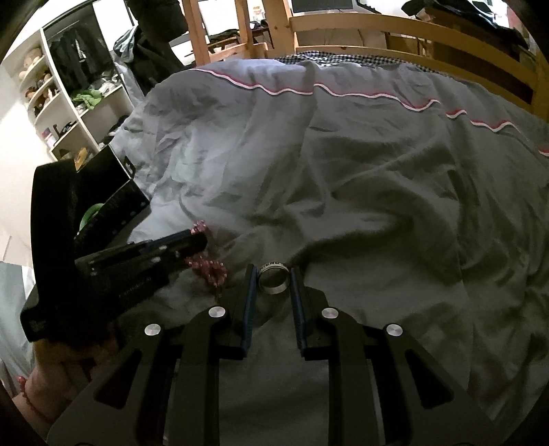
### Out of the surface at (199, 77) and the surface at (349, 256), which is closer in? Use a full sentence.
The nearer to the camera, of the surface at (199, 77) and the surface at (349, 256), is the surface at (349, 256).

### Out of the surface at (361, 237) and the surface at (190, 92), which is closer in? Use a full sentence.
The nearer to the camera, of the surface at (361, 237) and the surface at (190, 92), is the surface at (361, 237).

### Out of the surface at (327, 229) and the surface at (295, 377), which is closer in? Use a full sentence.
The nearer to the camera, of the surface at (327, 229) and the surface at (295, 377), is the surface at (295, 377).

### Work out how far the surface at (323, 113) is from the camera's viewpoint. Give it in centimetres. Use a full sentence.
The surface at (323, 113) is at a depth of 23.9 cm.

